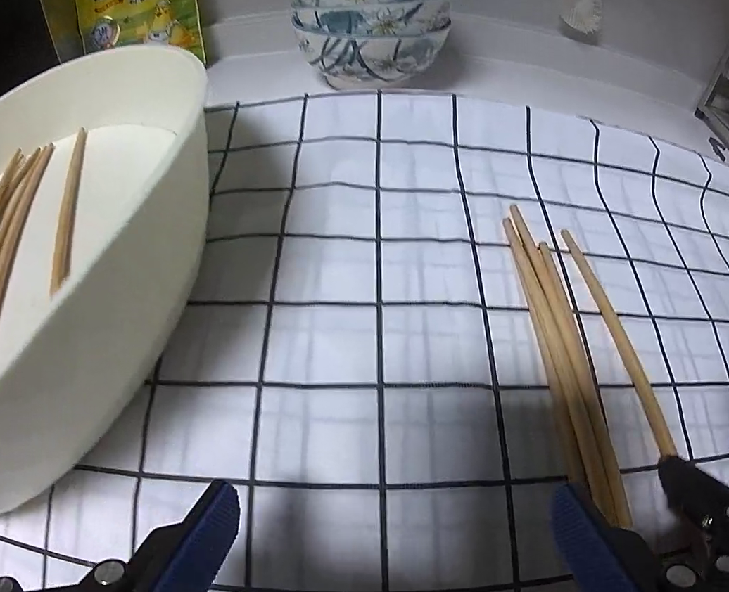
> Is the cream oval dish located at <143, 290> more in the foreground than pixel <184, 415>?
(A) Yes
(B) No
A
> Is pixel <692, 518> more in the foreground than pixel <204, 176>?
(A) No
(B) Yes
B
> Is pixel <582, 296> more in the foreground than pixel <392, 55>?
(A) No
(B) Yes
B
